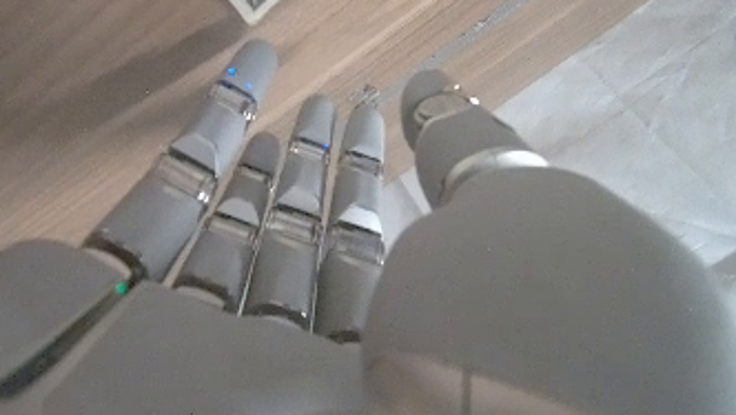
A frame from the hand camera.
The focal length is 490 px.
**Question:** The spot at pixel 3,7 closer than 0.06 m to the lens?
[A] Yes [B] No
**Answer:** B

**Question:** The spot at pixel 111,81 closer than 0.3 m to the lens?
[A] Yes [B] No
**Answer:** A

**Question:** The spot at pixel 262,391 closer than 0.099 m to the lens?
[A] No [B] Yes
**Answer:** B

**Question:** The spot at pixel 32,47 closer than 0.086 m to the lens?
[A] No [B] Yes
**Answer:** A

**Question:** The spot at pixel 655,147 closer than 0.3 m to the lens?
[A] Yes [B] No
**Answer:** B

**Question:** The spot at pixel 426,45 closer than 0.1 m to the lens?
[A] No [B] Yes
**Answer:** A

